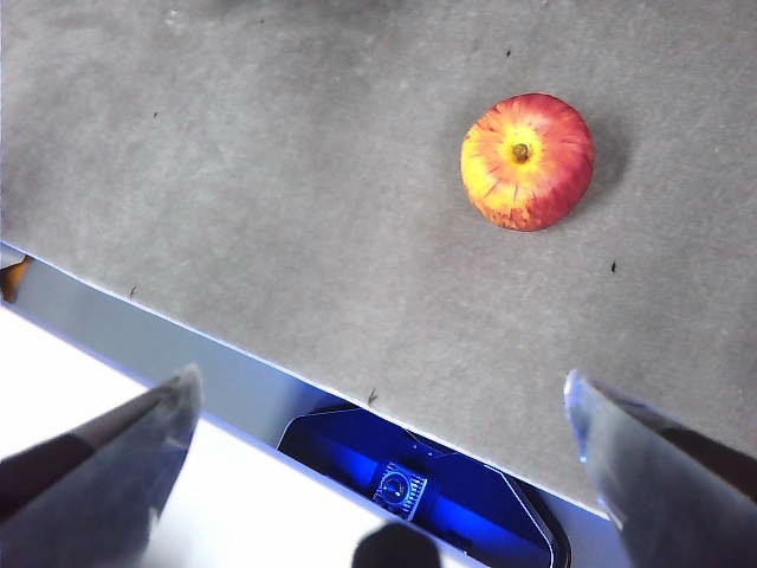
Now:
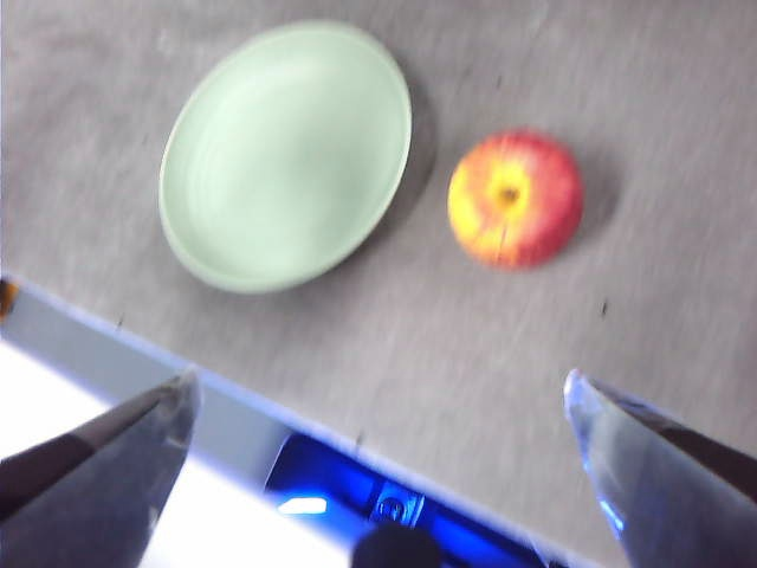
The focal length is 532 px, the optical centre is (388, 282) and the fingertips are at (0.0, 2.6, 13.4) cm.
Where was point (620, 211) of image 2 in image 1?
[629, 171]
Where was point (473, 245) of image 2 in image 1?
[485, 204]
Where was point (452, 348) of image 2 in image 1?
[463, 308]
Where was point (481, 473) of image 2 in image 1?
[493, 423]
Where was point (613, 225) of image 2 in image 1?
[622, 185]
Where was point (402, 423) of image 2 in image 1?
[414, 380]
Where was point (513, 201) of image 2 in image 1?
[524, 161]
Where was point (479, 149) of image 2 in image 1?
[491, 112]
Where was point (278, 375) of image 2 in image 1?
[290, 338]
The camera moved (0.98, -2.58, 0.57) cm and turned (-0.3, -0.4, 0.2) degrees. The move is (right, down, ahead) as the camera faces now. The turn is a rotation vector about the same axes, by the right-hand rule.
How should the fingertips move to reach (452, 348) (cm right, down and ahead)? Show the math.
Same point in image 1: (463, 308)
Lens distortion: small
With the camera's turn undone = (463, 308) rotated by (0.3, 0.4, -0.2) degrees = (467, 305)
Disparity in y = 305 - 348 = -43 px
Pixels from centre = 305 - 282 = 23 px
Depth = (focal length · move down - pixels from centre · move ahead) / disparity = (532 · (-2.58) - 23 · 0.57) / (-43) = (-1372.56 - 13.11) / (-43) = -1385.67 / (-43) = 32.2 cm
Right of the camera = (x - centre x) · depth / focal length = (452 - 388) · 32.2 / 532 = 3.9 cm
Down from the camera = (y - centre y) · depth / focal length = (348 - 282) · 32.2 / 532 = 4.0 cm
From the fingertips = (right, down, depth) - fingertips = (3.9, 4.0, 32.2) - (0.0, 2.6, 13.4) = (3.9, 1.4, 18.8) cm
Between the fingers? no
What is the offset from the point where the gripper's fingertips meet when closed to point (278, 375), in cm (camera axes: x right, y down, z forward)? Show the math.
Same point in image 1: (290, 338)
Lens distortion: small
With the camera's turn undone = (290, 338) rotated by (0.3, 0.4, -0.2) degrees = (294, 335)
Disparity in y = 335 - 375 = -40 px
Pixels from centre = 335 - 282 = 53 px
Depth = (focal length · move down - pixels from centre · move ahead) / disparity = (532 · (-2.58) - 53 · 0.57) / (-40) = (-1372.56 - 30.21) / (-40) = -1402.77 / (-40) = 35.1 cm
Right of the camera = (x - centre x) · depth / focal length = (278 - 388) · 35.1 / 532 = -7.3 cm
Down from the camera = (y - centre y) · depth / focal length = (375 - 282) · 35.1 / 532 = 6.1 cm
From the fingertips = (right, down, depth) - fingertips = (-7.3, 6.1, 35.1) - (0.0, 2.6, 13.4) = (-7.3, 3.5, 21.7) cm
Between the fingers? no
